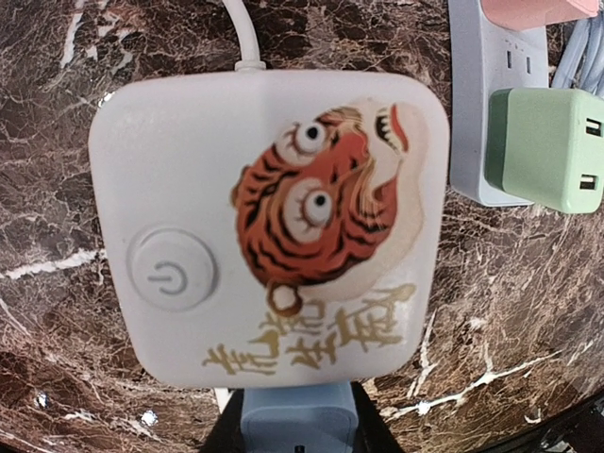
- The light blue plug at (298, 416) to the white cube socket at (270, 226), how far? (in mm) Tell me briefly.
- 46 millimeters
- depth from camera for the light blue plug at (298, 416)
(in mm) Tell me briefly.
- Approximately 64 millimeters.
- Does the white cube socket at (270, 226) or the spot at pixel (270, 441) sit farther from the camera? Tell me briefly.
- The spot at pixel (270, 441), I'd say.
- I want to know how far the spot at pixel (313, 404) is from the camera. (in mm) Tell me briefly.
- Somewhere near 64 millimeters.
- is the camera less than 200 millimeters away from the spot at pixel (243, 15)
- Yes
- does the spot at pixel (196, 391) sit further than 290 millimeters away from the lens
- No
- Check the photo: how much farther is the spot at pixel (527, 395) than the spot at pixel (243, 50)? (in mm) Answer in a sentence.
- Depth difference is 116 millimeters.
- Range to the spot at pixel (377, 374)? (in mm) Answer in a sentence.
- The spot at pixel (377, 374) sits about 57 millimeters away.
